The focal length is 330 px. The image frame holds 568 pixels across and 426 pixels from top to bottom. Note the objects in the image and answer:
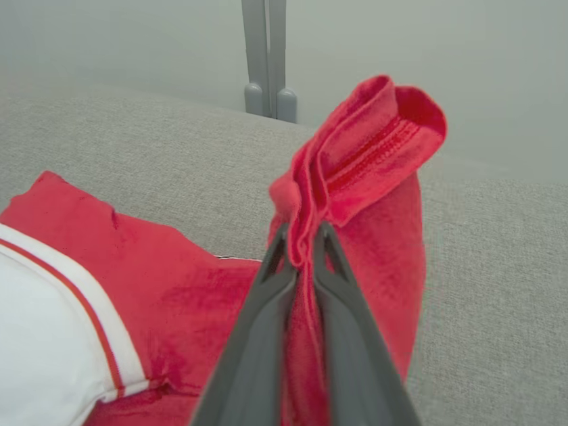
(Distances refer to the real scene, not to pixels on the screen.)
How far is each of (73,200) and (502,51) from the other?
0.586 m

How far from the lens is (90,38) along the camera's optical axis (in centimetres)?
71.7

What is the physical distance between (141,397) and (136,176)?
0.187m

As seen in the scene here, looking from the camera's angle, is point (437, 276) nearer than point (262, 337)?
No

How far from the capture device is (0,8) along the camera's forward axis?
2.414 ft

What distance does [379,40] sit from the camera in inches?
20.87

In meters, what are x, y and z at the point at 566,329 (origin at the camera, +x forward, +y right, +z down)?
(0.218, 0.191, 0.079)

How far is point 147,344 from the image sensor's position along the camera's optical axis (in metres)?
0.184

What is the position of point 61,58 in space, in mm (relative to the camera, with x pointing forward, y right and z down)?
(788, -533, -370)

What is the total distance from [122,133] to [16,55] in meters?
0.772

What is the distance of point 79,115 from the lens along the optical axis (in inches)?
14.53

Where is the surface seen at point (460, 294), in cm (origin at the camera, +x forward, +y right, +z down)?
(23.2, 12.4, 5.7)

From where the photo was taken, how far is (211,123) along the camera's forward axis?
0.368 m

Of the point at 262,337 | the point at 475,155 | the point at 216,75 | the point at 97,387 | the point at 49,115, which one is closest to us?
the point at 262,337

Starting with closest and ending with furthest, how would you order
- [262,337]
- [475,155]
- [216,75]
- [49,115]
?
[262,337], [49,115], [475,155], [216,75]

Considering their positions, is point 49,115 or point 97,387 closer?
point 97,387

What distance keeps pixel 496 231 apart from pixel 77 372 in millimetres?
307

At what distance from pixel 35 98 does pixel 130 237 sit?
0.980 feet

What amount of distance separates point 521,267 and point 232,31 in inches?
23.01

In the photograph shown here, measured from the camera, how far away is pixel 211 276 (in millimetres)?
212

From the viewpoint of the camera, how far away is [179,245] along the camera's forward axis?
0.739 feet

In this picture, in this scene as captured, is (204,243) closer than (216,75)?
Yes

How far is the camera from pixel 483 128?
0.579m
